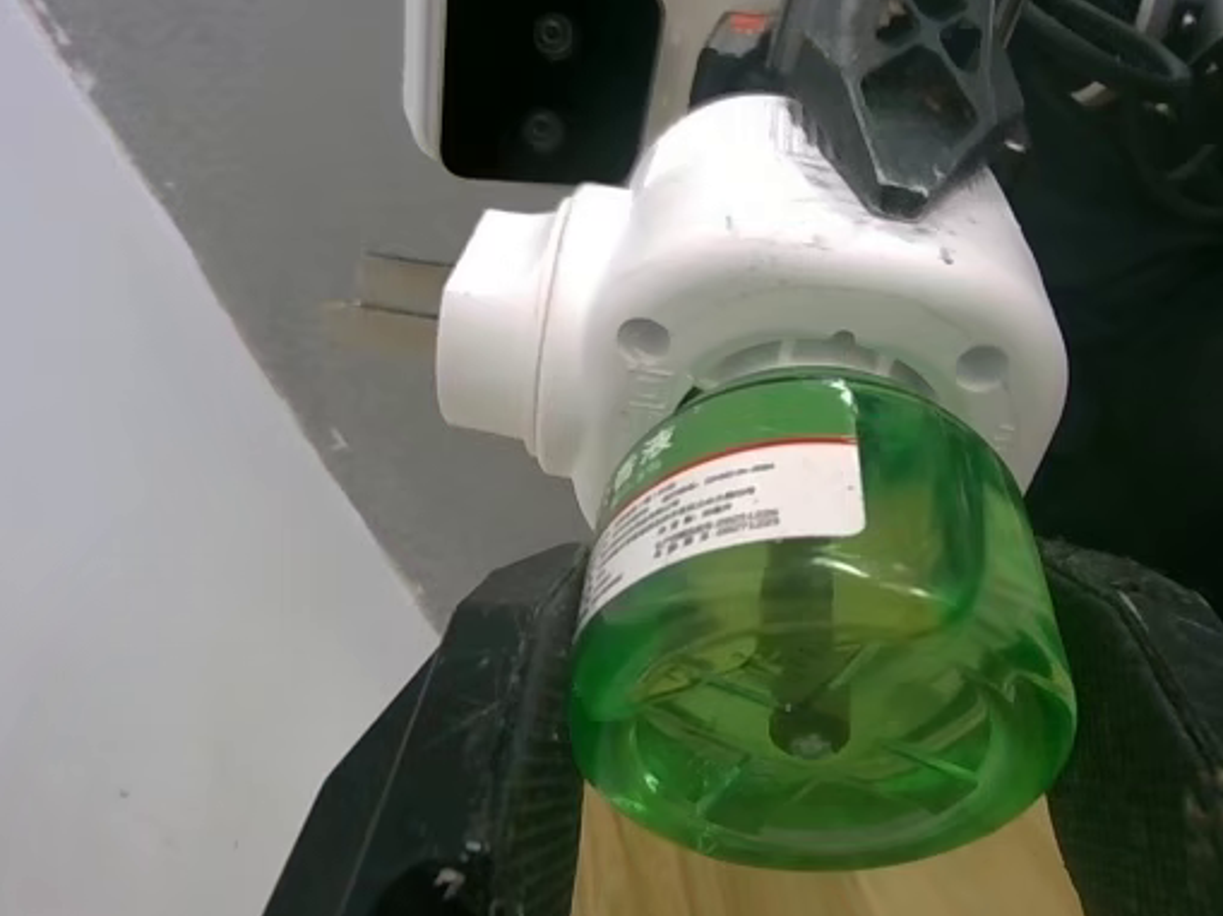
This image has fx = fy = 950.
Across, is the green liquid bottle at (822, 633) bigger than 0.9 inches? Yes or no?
Yes.
